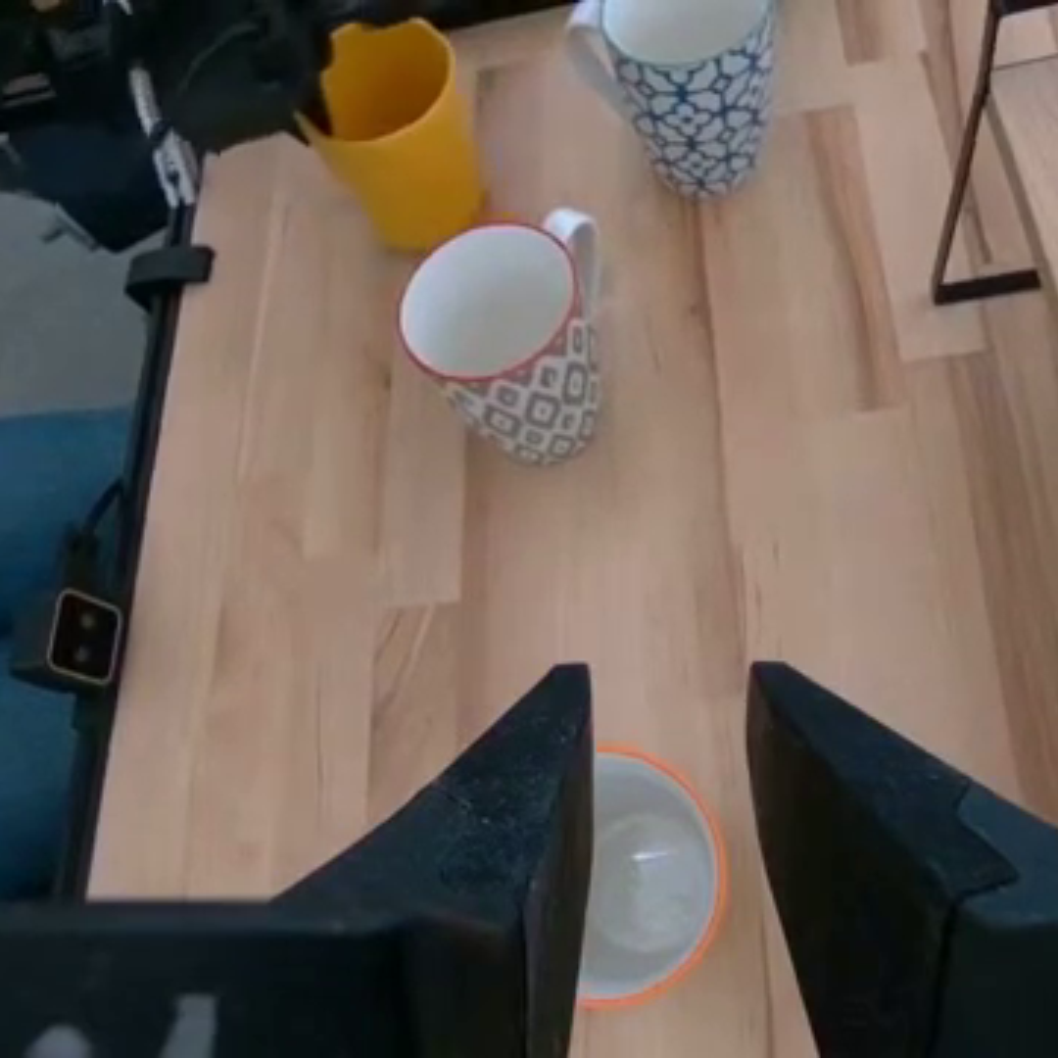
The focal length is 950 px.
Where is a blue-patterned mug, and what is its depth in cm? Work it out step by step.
Position in the image: (686, 83)
Edge pixels: (603, 98), (768, 98)
Size in the image = 768 - 603 = 165 px
Physical size ≈ 8.7 cm
Distance from the camera = focal length · physical size / size in the image = 950 · 8.7 / 165 = 50.1 cm
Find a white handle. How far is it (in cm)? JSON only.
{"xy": [612, 89], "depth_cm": 50.2}
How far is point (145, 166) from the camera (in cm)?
104.6
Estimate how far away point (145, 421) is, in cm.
57.8
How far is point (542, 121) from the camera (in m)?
0.604
